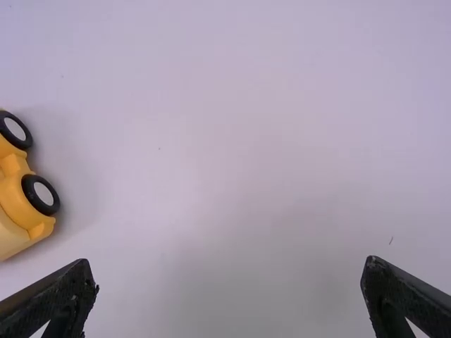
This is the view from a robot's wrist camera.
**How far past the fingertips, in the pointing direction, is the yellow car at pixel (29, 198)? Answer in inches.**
2.3

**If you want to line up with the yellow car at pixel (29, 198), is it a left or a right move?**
left

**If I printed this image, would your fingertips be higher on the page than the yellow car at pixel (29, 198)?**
no

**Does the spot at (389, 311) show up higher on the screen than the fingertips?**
no

